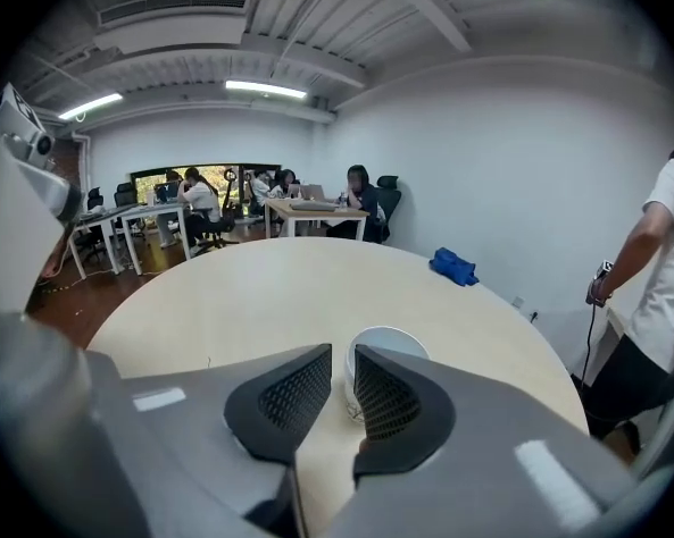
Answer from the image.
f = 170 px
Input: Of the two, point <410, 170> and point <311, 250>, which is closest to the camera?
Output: Point <311, 250>.
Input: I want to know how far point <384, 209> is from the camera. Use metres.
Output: ~1.77 m.
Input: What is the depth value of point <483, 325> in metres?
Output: ~0.27 m.
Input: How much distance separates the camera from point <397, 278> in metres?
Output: ~0.41 m.
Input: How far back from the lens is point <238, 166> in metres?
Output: ~2.88 m.
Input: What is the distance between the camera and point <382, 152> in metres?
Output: ~1.84 m.
